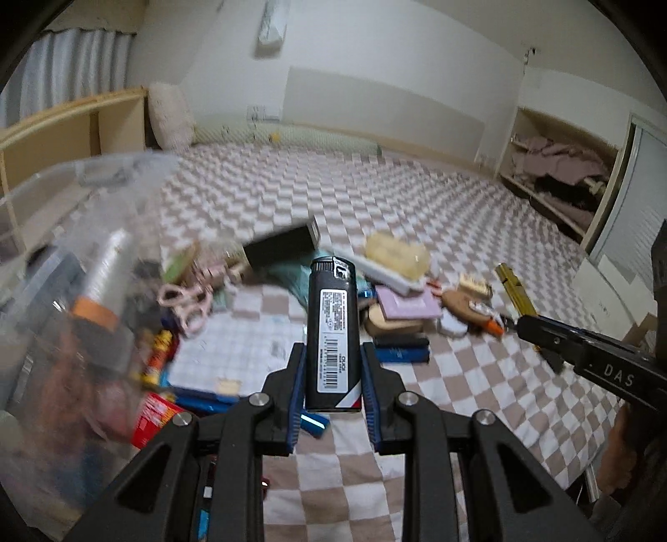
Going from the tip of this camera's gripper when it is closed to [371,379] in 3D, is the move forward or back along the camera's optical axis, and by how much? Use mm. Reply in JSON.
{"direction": "back", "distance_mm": 39}

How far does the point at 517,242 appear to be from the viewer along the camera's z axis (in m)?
0.71

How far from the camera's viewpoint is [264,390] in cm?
8.6

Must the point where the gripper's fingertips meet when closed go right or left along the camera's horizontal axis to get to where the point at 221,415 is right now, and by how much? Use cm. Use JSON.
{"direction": "left", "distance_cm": 3.7}

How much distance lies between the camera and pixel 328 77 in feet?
3.06

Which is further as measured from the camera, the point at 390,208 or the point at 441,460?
the point at 390,208

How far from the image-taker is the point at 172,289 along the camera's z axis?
27.9 cm

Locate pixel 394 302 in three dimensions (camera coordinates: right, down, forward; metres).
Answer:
(0.091, 0.025, 0.360)

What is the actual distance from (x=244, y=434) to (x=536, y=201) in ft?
5.51

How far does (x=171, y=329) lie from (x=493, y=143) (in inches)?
72.96

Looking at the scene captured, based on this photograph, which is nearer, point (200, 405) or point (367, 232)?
point (200, 405)

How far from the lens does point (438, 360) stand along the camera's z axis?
322mm

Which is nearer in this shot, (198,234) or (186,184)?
(198,234)

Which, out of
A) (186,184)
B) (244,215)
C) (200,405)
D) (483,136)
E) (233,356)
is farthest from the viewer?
(483,136)

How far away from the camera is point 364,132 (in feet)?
3.81

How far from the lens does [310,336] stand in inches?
4.54

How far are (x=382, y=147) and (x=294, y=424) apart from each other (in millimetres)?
1424

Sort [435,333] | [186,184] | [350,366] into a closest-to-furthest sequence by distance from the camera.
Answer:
[350,366]
[435,333]
[186,184]

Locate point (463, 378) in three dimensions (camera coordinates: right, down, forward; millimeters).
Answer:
(181, 127, 302)

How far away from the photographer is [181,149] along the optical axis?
2.689ft

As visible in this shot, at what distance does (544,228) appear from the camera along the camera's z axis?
887 mm

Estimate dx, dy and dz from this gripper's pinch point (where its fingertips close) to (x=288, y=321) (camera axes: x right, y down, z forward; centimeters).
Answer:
(-5.7, 1.4, 20.9)

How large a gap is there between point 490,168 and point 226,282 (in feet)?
5.75

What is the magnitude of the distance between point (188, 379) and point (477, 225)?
2.824ft

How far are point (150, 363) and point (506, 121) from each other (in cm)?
197.3

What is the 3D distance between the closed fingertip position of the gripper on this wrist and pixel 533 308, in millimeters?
160

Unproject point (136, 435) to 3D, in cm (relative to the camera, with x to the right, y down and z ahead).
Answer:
(-19.0, 14.6, 16.3)
